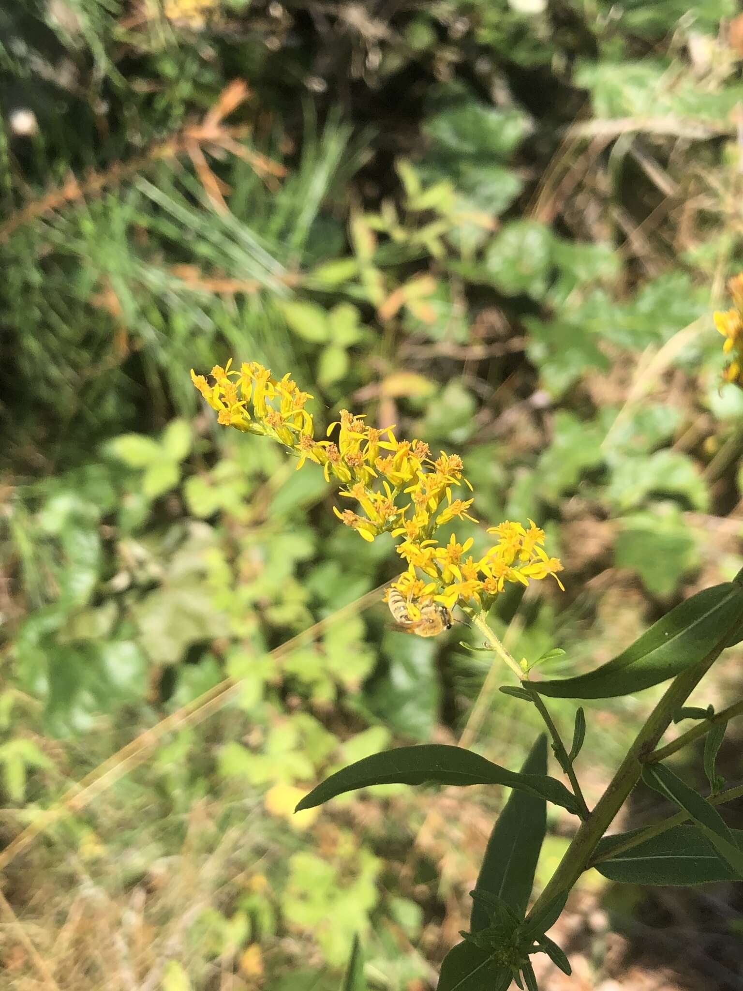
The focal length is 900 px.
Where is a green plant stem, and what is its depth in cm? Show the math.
Position in the image: (622, 783)
Endpoints: (533, 918), (727, 630)
Apparent span = sqrt((727 - 533)^2 + (918 - 630)^2) = 347 px
Physical span ≈ 6.1 cm
Distance = focal length * physical span / apparent span = 900 * 6.1 / 347 = 15.8 cm
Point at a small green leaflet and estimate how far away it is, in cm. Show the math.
Position in the image: (434, 773)
Endpoints: (305, 795), (567, 789)
Apparent span = sqrt((567 - 305)^2 + (795 - 789)^2) = 262 px
Physical span ≈ 4.7 cm
Distance = focal length * physical span / apparent span = 900 * 4.7 / 262 = 16.1 cm
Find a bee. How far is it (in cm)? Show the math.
Position in the image: (425, 618)
Endpoints: (387, 604), (451, 627)
Apparent span = sqrt((451 - 387)^2 + (627 - 604)^2) = 68 px
Physical span ≈ 1.4 cm
Distance = focal length * physical span / apparent span = 900 * 1.4 / 68 = 18.5 cm
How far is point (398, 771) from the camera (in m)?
0.16
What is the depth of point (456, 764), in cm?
16.2
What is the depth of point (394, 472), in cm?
17.5
